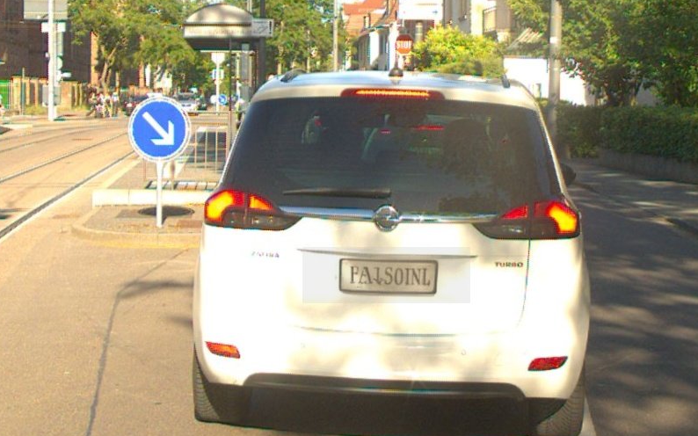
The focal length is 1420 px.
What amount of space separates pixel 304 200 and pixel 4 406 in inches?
83.8

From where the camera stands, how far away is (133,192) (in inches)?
696

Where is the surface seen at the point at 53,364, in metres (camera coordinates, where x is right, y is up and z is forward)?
(-1.69, -0.79, 8.15)

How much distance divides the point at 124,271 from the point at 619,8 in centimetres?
1991

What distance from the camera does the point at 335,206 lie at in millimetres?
5968

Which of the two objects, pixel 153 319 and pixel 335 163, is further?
pixel 153 319

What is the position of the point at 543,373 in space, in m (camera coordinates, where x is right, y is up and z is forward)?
(0.81, -0.61, 5.97)

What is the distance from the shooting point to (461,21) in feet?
229

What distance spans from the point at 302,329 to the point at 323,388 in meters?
0.28

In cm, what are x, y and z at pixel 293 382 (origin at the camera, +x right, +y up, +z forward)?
(-23, -65, 597)

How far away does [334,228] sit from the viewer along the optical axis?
5.99m

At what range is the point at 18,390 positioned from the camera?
7.45 metres

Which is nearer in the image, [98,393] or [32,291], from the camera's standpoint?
[98,393]

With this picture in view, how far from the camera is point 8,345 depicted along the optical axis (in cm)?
884

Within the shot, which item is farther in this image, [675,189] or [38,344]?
[675,189]

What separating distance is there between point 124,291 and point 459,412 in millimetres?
5543

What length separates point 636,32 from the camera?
3018 centimetres

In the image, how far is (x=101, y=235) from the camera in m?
14.6

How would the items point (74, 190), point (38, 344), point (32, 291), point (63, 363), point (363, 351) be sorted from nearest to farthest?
point (363, 351) → point (63, 363) → point (38, 344) → point (32, 291) → point (74, 190)

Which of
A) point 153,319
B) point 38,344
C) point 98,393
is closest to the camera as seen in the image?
point 98,393

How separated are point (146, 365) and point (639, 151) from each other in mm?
21678

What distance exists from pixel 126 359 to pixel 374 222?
294 cm

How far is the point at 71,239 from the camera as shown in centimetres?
1487
